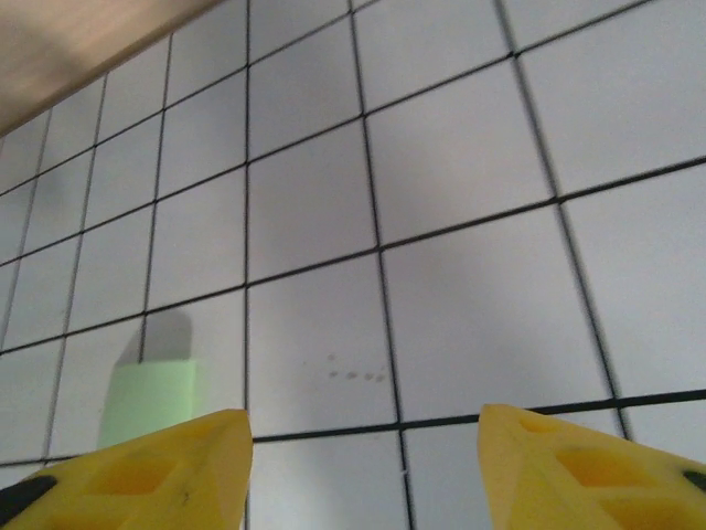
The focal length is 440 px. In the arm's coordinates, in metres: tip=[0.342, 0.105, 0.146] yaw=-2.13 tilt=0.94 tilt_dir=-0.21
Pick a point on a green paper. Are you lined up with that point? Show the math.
Green paper: pixel (150, 394)
Going straight down, the gripper lands at: (486, 441)
Gap right in the image ≈ -0.230 m
Gap up in the image ≈ 0.037 m
Image right, in the arm's axes = (cos(yaw), sin(yaw)) = (cos(-2.13), sin(-2.13)) = (-0.531, -0.848)
Image up, in the arm's axes = (-sin(yaw), cos(yaw)) = (0.848, -0.531)
Move = gap right × image right + gap up × image up = -0.230 × (-0.531, -0.848) + 0.037 × (0.848, -0.531) = (0.154, 0.175) m
Target = tip + move = (0.342, 0.105) + (0.154, 0.175) = (0.496, 0.280) m
Distance to move = √(0.154² + 0.175²) = 0.233 m
Lined up (within 0.02 m)? 0.233 ≥ 0.02, so no
